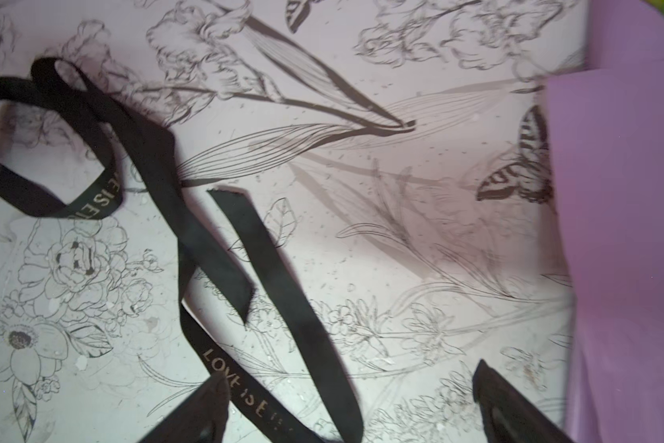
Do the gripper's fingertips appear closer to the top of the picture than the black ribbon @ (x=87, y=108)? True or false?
False
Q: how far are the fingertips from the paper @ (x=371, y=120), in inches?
Roughly 8 in
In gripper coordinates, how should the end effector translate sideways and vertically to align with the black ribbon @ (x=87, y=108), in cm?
Left by 25 cm, up by 7 cm
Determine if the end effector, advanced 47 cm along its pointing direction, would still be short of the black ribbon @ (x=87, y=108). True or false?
False
